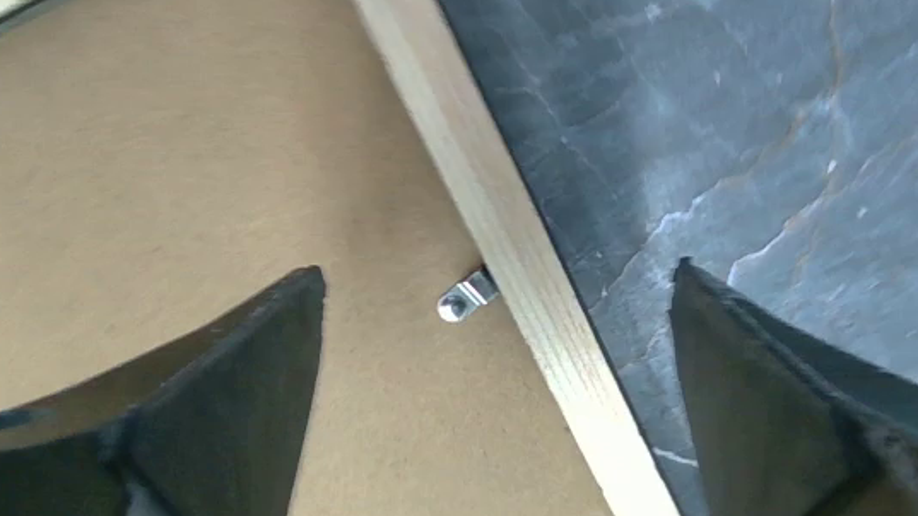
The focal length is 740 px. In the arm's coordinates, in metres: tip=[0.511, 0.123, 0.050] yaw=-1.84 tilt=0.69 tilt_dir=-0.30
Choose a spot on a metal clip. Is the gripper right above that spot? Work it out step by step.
Metal clip: pixel (469, 294)
Spot straight below the gripper: (495, 261)
Gap right in the image ≈ -0.006 m
Gap up in the image ≈ -0.014 m
Image right, in the arm's axes = (cos(yaw), sin(yaw)) = (cos(-1.84), sin(-1.84)) = (-0.266, -0.964)
Image up, in the arm's axes = (-sin(yaw), cos(yaw)) = (0.964, -0.266)
Move = gap right × image right + gap up × image up = -0.006 × (-0.266, -0.964) + (-0.014) × (0.964, -0.266) = (-0.012, 0.010) m
New position = tip + move = (0.511, 0.123) + (-0.012, 0.010) = (0.499, 0.133) m
Length of the move = √((-0.012)² + 0.010²) = 0.016 m
Lined up (within 0.02 m)? 0.016 < 0.02, so yes
